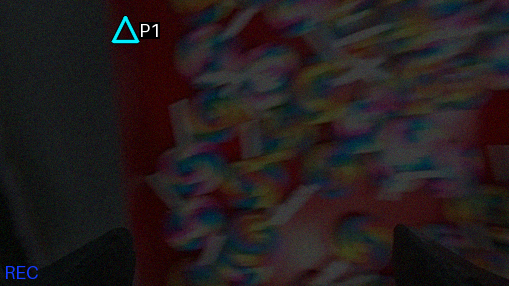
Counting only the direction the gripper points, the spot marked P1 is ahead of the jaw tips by 3.5 inches.
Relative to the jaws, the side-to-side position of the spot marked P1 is 2.2 inches to the left.
